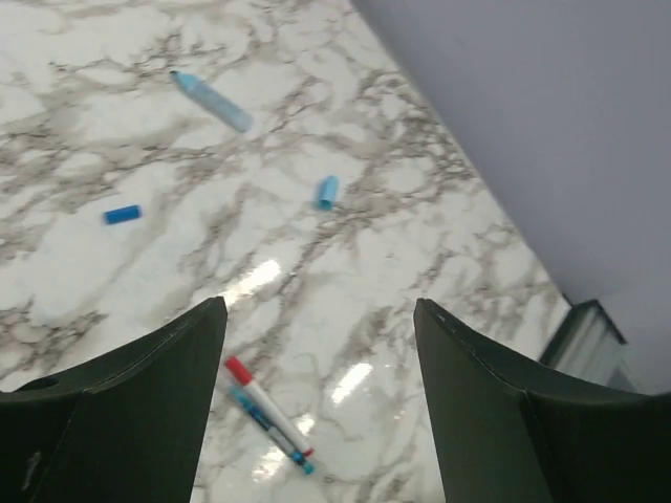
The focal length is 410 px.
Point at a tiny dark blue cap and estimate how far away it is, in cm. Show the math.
Pixel: (122, 213)
Opposite edges: (103, 219), (140, 210)
Size in the image = sqrt((140 - 103)^2 + (219 - 210)^2) = 38 px
True size ≈ 3.4 cm
Distance from the camera = focal length * true size / size in the image = 410 * 3.4 / 38 = 36.7 cm
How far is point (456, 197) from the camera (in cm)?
63.1
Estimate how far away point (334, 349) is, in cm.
45.3
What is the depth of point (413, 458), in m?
0.455
